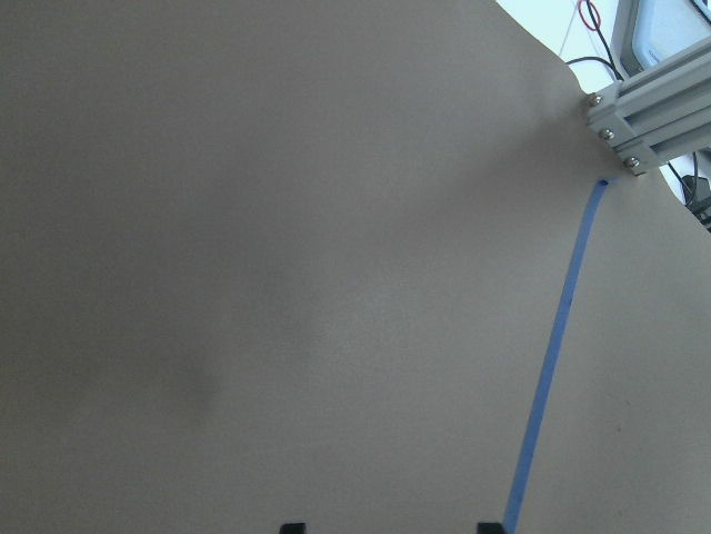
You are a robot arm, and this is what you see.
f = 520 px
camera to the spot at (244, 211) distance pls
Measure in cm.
23
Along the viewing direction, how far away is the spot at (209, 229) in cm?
22
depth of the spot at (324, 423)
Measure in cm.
23
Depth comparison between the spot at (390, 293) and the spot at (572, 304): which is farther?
spot at (572, 304)
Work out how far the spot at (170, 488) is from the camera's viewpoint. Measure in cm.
19
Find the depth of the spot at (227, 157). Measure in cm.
23
